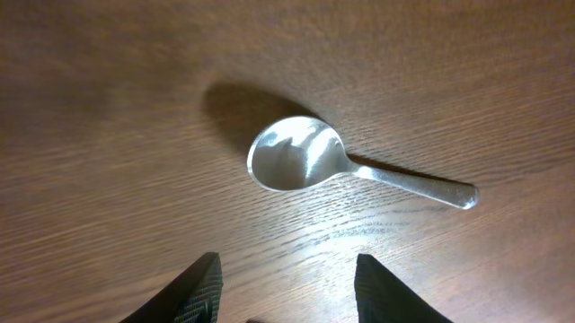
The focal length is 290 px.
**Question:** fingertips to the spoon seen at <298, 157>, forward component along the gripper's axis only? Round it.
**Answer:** approximately 7 cm

